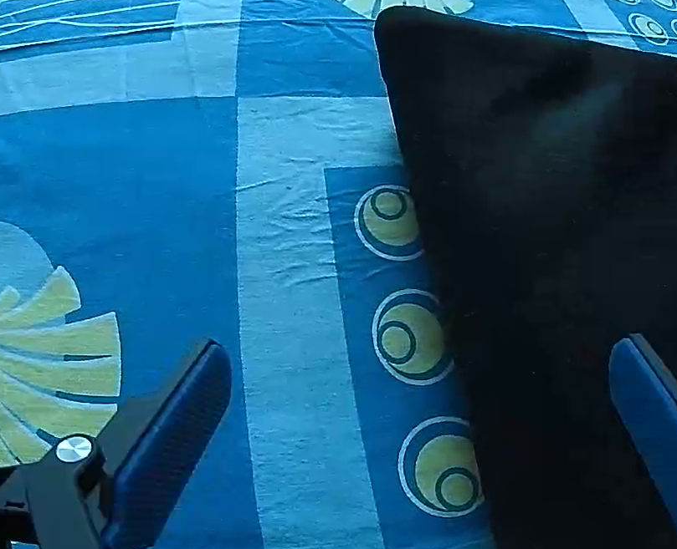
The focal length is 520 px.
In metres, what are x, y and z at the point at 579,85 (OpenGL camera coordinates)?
(0.113, 0.088, -0.211)

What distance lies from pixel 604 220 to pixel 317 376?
0.130 meters

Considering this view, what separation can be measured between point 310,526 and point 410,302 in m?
0.092

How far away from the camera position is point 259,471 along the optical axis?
16.4 centimetres

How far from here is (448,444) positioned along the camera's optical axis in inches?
6.79

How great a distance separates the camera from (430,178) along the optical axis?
206 mm

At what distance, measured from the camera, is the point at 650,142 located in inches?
7.92

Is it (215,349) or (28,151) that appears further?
(28,151)

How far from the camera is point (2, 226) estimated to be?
195 mm

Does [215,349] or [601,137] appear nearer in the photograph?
[215,349]

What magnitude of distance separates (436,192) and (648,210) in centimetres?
9.4

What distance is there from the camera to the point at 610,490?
15.1 cm

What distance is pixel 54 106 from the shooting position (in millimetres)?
225

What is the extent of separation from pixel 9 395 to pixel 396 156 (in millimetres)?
194

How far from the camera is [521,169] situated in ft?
0.656

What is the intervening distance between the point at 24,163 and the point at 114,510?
19.8cm

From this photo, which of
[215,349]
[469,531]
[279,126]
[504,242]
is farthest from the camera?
[279,126]

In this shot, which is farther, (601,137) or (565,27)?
(565,27)

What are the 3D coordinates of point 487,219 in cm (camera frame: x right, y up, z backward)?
(5.8, 2.1, -19.3)

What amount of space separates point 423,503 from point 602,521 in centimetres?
6.2

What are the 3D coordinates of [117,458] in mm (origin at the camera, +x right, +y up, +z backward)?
(-40, -33, -82)

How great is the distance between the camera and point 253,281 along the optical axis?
0.195 m

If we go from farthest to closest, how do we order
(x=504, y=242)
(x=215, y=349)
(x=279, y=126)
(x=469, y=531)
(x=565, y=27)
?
(x=565, y=27), (x=279, y=126), (x=504, y=242), (x=469, y=531), (x=215, y=349)
